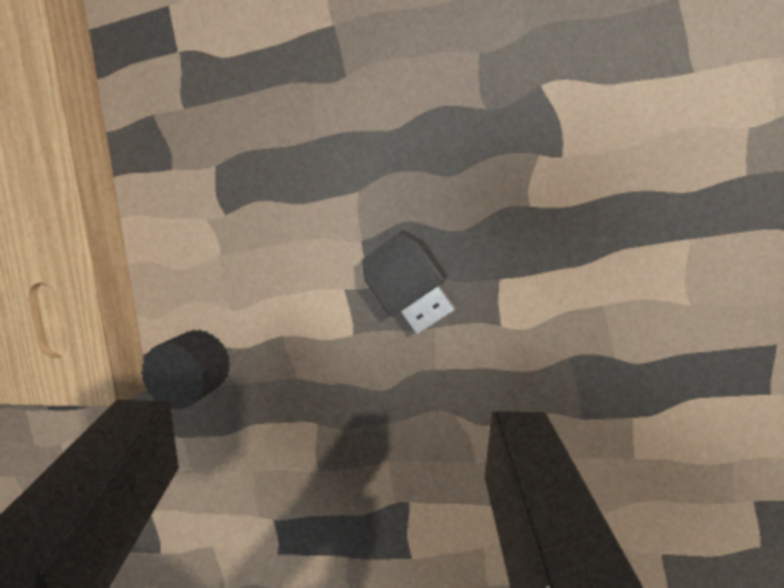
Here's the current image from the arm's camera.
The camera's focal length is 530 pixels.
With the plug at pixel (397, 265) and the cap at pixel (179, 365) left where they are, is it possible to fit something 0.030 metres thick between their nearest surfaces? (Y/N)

Y

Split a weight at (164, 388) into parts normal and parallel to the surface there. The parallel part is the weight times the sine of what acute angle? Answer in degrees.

0 degrees

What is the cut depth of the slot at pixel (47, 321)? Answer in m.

0.004 metres

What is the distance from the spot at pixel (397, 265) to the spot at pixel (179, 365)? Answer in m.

0.079 metres

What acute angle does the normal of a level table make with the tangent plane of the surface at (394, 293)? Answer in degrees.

90 degrees

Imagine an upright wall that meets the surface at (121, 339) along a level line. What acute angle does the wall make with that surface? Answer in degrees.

0 degrees

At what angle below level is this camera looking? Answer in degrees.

73 degrees

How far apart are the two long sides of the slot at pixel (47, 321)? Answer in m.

0.013 metres

